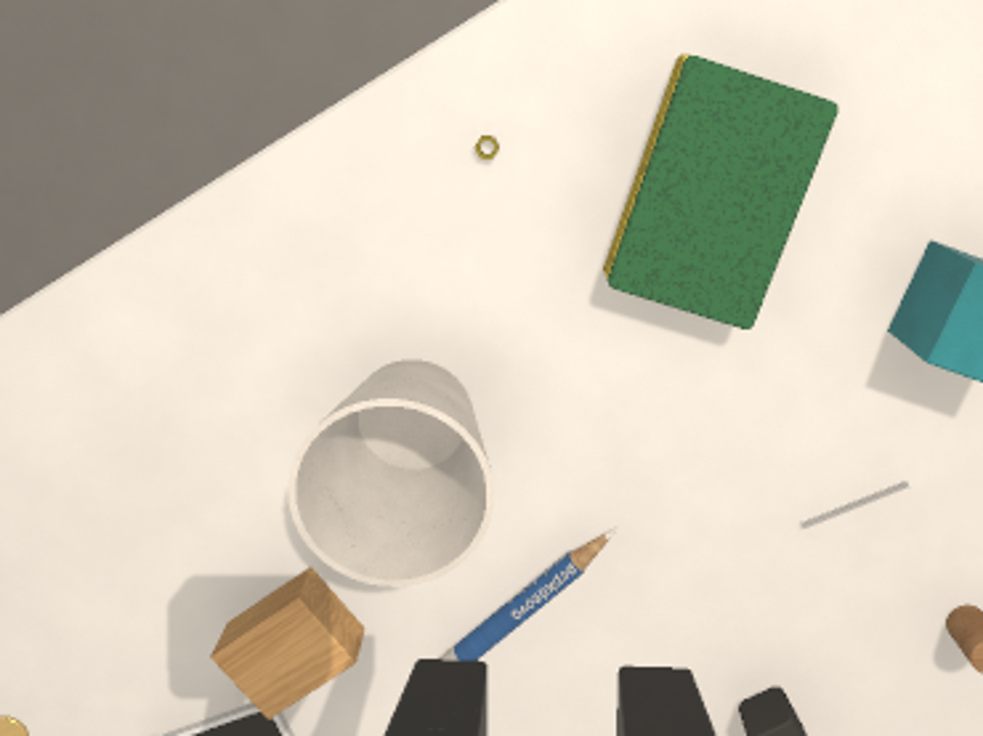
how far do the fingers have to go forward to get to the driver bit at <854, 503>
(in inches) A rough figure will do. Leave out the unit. 13
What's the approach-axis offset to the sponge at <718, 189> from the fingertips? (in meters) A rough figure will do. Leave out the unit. 0.30
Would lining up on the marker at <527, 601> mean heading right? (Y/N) N
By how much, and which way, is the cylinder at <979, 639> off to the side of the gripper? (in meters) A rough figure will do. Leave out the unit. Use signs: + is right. +0.20
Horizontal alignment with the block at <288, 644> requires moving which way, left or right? left
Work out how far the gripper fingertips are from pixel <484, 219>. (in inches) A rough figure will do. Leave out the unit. 13
